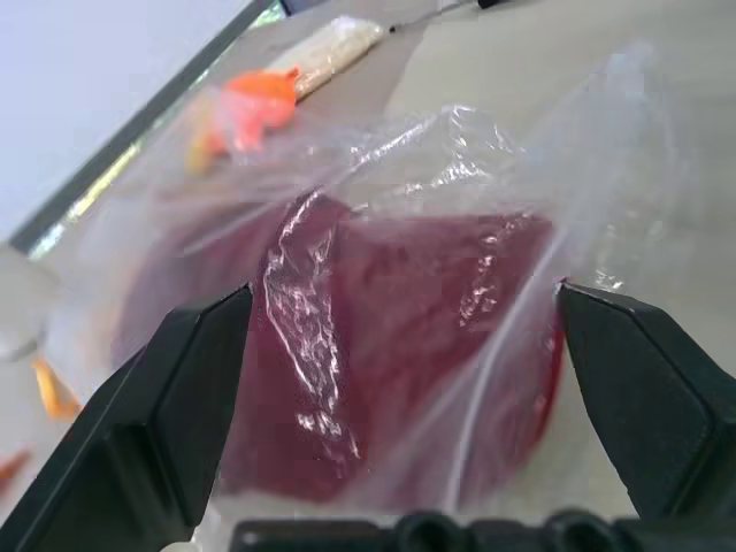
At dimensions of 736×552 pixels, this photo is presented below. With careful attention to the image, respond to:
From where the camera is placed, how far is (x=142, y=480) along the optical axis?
0.203 ft

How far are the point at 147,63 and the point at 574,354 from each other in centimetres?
83.1

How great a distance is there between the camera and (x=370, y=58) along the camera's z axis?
1.318 feet

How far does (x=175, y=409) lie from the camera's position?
2.53 inches

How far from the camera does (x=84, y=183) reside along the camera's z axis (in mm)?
673

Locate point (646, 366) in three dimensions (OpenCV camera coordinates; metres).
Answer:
(0.046, 0.015, 0.073)

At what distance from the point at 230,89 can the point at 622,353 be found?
36.8 cm

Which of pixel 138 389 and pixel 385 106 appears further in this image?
pixel 385 106

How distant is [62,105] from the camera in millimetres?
628

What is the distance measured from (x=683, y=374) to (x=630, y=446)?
18 millimetres

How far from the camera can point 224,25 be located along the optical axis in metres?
0.84

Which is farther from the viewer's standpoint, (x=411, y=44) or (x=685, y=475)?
(x=411, y=44)

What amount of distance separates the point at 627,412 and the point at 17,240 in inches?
28.87

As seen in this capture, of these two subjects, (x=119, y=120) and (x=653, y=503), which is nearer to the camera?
(x=653, y=503)

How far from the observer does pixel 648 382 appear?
72mm

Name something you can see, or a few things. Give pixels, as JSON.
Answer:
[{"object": "clear plastic bag", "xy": [460, 162]}]

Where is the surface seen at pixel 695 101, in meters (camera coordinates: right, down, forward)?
(0.154, -0.081, 0.205)

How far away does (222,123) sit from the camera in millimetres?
359
